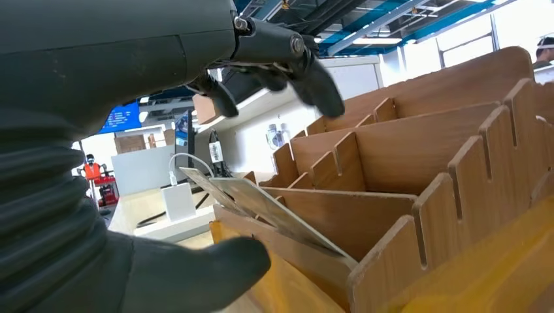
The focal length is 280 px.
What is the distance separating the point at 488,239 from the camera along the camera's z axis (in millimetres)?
111

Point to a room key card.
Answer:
(274, 210)
